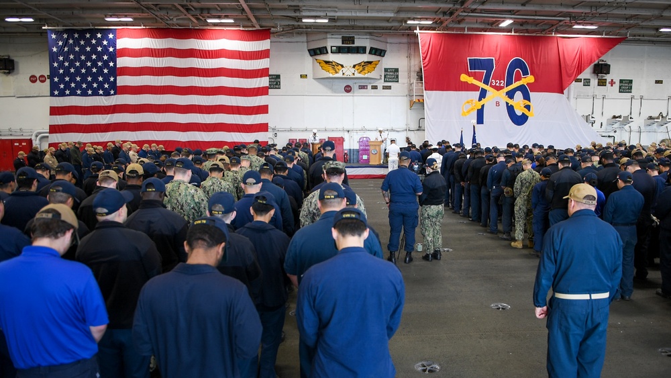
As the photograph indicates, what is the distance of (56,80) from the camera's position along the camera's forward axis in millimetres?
17391

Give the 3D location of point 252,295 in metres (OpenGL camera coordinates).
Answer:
(-0.64, -0.82, -3.34)

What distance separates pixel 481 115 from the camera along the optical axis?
19.4 metres

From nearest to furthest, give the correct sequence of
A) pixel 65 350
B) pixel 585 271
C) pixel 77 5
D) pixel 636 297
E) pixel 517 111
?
pixel 65 350 < pixel 585 271 < pixel 636 297 < pixel 77 5 < pixel 517 111

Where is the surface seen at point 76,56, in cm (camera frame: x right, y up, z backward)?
(-1042, 535, -1747)

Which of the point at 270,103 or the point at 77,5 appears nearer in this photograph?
the point at 77,5

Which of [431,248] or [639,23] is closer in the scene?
[431,248]

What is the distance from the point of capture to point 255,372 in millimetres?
3398

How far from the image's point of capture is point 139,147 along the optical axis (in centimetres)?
1798

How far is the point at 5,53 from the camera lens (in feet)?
64.0

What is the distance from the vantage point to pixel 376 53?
19.9m

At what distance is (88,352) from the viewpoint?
2.42 meters

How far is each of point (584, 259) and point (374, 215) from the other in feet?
27.4

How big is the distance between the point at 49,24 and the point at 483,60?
18.8m

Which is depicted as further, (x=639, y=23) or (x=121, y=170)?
(x=639, y=23)

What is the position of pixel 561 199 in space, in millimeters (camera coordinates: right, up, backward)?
(3593, -160, -6902)

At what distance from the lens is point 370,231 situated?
136 inches

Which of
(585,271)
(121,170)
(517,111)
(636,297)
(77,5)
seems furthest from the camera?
(517,111)

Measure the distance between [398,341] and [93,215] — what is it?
3608mm

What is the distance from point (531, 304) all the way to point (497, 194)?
4.11m

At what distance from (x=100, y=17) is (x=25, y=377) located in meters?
19.1

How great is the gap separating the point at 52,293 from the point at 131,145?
44.8ft

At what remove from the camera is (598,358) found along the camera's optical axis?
3.32 metres
